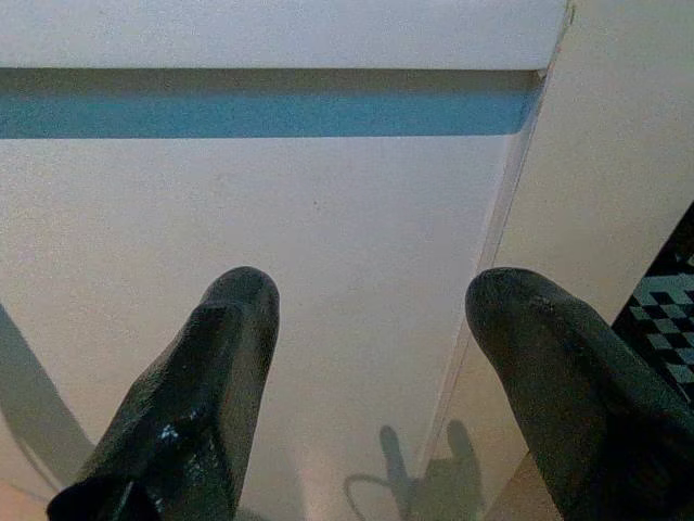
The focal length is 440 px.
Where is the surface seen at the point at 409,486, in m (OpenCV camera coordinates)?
(0.075, 0.271, 0.508)

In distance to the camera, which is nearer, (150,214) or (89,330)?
(150,214)

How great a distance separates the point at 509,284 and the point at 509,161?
0.148 m

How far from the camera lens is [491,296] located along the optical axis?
9.3 cm

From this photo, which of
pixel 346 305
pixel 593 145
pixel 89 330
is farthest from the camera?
pixel 89 330

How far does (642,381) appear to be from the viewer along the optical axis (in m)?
0.062

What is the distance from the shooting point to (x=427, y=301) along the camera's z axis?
29.1 cm

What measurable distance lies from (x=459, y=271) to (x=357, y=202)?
3.24 inches

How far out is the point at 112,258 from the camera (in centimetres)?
28.2

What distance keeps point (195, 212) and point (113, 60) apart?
0.090 m

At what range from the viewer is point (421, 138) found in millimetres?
213

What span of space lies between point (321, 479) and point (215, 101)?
0.457 m

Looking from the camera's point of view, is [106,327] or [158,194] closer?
[158,194]

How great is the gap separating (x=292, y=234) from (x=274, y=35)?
0.377 feet

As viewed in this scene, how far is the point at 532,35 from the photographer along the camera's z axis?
0.557 ft

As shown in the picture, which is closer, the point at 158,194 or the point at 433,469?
the point at 158,194

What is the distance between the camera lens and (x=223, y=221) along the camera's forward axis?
0.254 metres

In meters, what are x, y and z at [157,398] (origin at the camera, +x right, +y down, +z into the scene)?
(-0.026, 0.020, 0.061)

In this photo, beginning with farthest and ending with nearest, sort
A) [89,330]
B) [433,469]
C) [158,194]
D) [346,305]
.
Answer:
[433,469] → [89,330] → [346,305] → [158,194]

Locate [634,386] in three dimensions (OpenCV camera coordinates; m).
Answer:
(0.041, 0.019, 0.061)

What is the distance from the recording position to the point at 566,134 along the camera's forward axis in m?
0.208

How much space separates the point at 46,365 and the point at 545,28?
43.6 centimetres

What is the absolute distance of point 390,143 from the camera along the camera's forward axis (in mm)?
215
